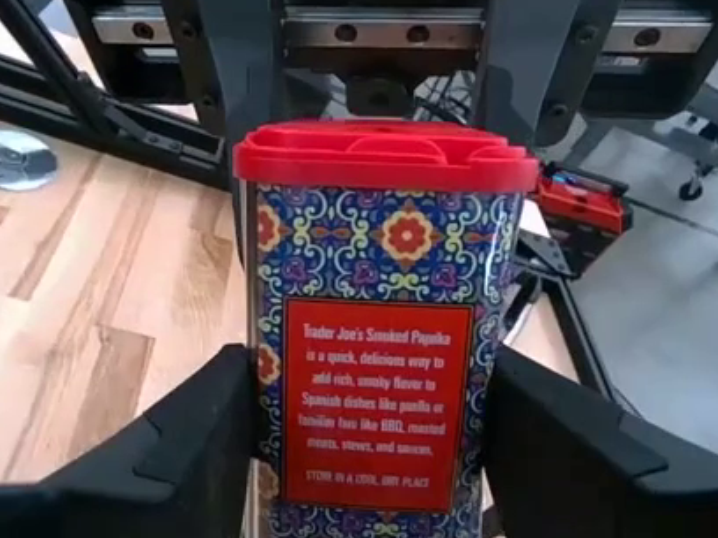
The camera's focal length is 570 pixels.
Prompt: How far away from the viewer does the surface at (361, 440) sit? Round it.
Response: ~9cm.

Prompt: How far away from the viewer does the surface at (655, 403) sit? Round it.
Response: ~212cm.

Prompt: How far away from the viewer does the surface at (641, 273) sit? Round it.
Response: ~276cm.

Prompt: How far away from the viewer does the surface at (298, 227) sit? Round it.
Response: ~9cm.

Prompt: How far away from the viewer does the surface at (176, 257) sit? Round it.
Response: ~47cm.

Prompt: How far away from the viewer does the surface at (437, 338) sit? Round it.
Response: ~9cm.

